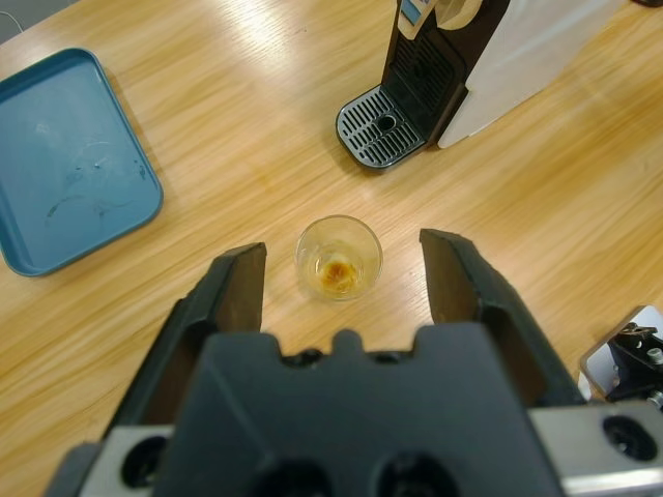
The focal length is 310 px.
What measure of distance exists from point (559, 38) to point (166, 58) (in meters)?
0.409

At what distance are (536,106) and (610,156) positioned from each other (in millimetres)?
109

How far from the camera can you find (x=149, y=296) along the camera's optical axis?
1.033 ft

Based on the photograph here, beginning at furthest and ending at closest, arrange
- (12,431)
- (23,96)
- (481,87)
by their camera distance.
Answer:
1. (23,96)
2. (12,431)
3. (481,87)

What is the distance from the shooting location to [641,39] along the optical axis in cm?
40.4

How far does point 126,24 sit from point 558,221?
1.861 feet

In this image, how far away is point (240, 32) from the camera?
1.219ft

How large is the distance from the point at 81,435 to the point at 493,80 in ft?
1.615

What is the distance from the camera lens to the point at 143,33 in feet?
1.197

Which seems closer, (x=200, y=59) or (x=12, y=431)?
(x=12, y=431)

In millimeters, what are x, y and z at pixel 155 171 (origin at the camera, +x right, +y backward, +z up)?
(-200, -337, 107)

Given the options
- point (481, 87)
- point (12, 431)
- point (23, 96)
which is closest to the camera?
point (481, 87)

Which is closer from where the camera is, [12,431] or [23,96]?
[12,431]

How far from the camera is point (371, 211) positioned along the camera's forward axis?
34.2cm

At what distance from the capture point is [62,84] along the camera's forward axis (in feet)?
1.137

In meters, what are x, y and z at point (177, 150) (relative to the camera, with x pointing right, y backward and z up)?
(-0.179, -0.342, 0.131)

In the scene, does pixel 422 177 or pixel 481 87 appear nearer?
pixel 481 87

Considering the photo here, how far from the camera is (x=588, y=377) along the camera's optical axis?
1.055 ft

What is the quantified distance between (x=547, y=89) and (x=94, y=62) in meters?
0.544

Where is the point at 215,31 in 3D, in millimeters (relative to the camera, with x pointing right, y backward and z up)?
(-149, -370, 288)

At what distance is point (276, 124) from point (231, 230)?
13.4 cm

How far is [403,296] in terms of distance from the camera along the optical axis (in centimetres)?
32.8

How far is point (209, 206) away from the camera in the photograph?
33.4cm
